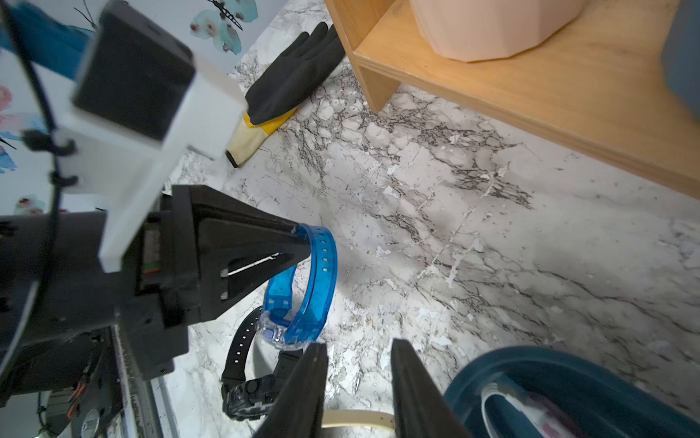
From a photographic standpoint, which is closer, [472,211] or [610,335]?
[610,335]

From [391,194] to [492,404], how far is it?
0.171 metres

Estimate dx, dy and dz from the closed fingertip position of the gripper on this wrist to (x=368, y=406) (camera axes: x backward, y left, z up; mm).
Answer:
(-101, -13, -91)

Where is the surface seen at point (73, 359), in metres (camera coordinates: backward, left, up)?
(-0.308, 0.350, -0.167)

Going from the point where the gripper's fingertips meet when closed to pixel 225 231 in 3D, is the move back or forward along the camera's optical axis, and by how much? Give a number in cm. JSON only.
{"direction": "forward", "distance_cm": 3.7}

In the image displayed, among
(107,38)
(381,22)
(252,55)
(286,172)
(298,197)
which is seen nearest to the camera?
(107,38)

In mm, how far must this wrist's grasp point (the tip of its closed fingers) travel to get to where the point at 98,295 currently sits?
107

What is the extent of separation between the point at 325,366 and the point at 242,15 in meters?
0.657

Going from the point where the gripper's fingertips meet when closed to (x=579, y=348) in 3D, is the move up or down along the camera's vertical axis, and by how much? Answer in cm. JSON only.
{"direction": "down", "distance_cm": 2.9}

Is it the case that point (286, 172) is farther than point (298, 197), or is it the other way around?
point (286, 172)

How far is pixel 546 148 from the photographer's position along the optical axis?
0.682 feet

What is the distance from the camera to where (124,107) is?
77 millimetres

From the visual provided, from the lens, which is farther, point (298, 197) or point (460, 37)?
point (298, 197)

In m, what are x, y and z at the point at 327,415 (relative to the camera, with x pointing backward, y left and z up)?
(-0.175, 0.017, -0.132)

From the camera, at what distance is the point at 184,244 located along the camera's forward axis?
0.115 m

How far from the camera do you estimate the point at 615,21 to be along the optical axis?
14.3cm

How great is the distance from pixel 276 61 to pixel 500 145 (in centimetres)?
34.0

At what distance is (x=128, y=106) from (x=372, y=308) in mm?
202

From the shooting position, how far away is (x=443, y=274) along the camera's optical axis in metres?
0.207

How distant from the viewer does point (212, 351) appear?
0.903 ft

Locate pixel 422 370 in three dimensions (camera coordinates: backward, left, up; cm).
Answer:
(-7.5, -2.2, -4.4)

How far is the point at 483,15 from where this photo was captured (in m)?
0.133

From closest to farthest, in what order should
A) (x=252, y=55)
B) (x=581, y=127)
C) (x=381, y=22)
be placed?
(x=581, y=127) < (x=381, y=22) < (x=252, y=55)

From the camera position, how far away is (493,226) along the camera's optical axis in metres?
0.204

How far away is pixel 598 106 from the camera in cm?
13.2

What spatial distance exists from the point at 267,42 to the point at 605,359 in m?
0.595

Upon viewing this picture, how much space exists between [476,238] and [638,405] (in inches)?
4.70
